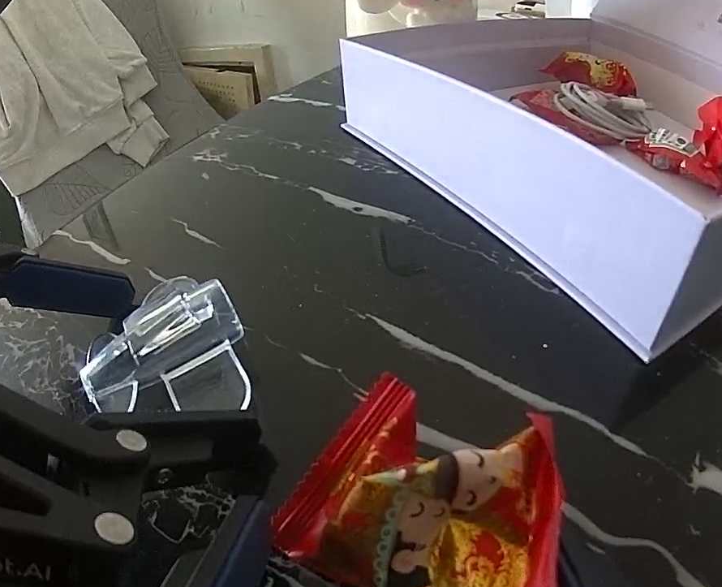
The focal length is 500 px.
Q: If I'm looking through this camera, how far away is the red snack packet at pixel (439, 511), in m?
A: Approx. 0.092 m.
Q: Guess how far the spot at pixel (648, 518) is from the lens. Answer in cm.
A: Approx. 11.1 cm.
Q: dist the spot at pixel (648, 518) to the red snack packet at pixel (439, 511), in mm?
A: Approx. 69 mm.
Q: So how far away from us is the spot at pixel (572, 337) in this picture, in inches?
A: Approx. 6.4 in.
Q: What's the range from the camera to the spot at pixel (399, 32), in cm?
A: Approx. 27.3 cm.
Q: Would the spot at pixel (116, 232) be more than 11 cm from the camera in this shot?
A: Yes.
